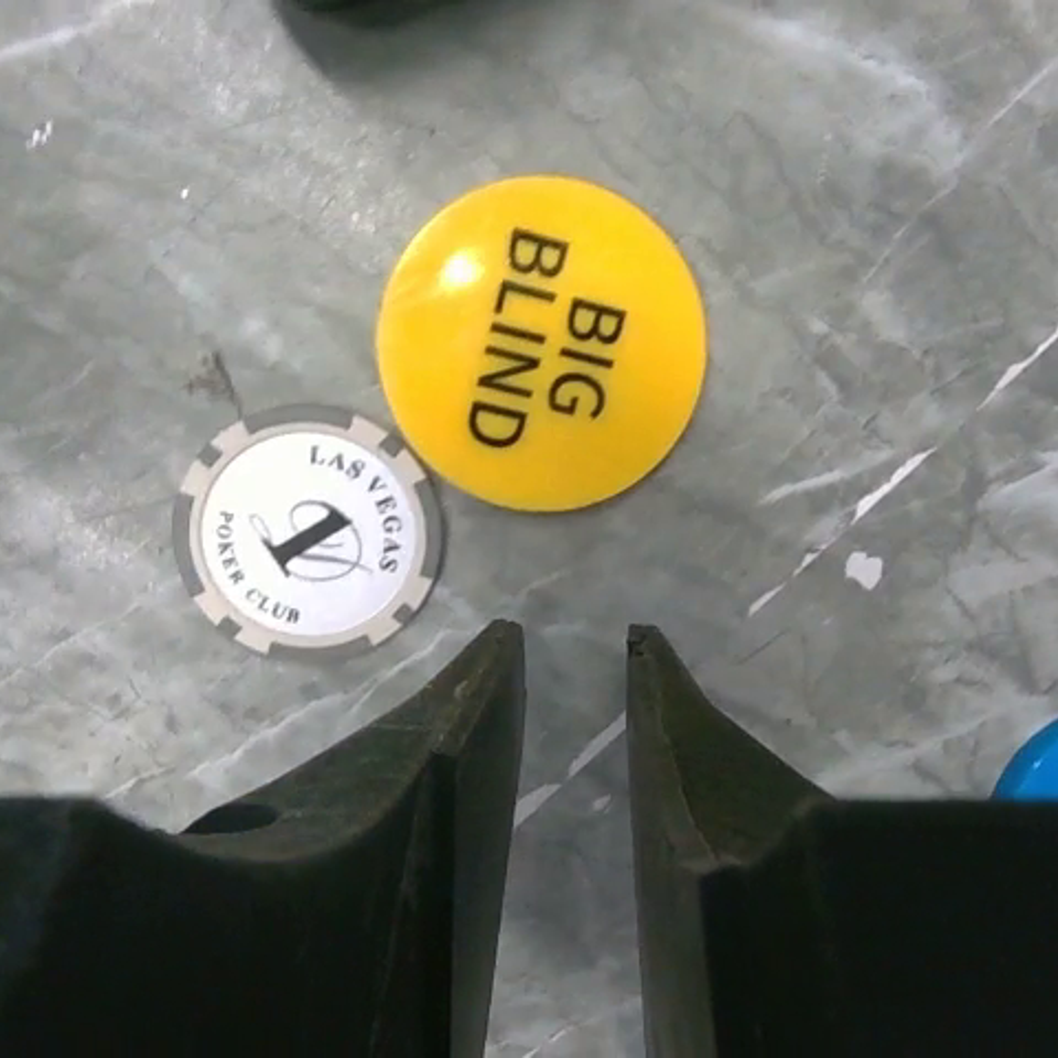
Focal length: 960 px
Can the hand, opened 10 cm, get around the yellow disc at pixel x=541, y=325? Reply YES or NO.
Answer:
YES
